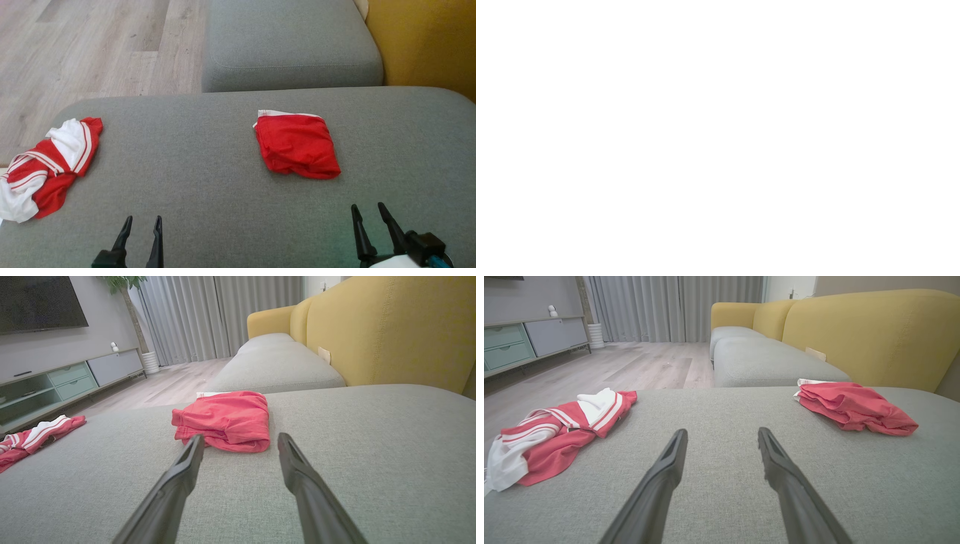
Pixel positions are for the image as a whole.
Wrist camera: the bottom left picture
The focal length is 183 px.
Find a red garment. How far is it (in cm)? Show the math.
Pixel: (226, 423)
Opposite edges: (172, 421), (268, 421)
Span in pixels = 268 − 172 = 96 px
Real span ≈ 15.2 cm
Depth = focal length × real span ÷ span in pixels = 183 × 15.2 ÷ 96 = 29.0 cm
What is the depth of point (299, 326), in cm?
162.3
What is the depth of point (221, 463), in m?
0.257
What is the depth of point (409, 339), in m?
0.476
